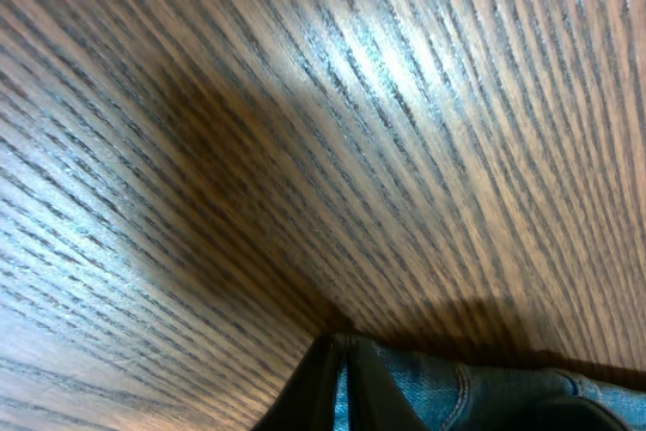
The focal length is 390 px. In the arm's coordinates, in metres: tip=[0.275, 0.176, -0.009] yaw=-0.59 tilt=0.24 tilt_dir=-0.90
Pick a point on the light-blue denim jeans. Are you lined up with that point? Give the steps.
Light-blue denim jeans: at (464, 396)
Where the gripper would land: (341, 354)
Offset right in the picture ≈ 0.035 m
Offset up in the picture ≈ -0.022 m
Picture right, in the arm's axes = (cos(yaw), sin(yaw)) = (cos(-0.59), sin(-0.59)) = (0.831, -0.556)
Picture up, in the arm's axes = (-sin(yaw), cos(yaw)) = (0.556, 0.831)
Move = offset right * picture right + offset up * picture up = 0.035 * (0.831, -0.556) + (-0.022) * (0.556, 0.831) = (0.017, -0.038) m
Target = tip + move = (0.275, 0.176) + (0.017, -0.038) = (0.292, 0.138) m
Length of the move = sqrt(0.017^2 + (-0.038)^2) = 0.042 m
Lined up (within 0.02 m)? 0.042 >= 0.02, so no
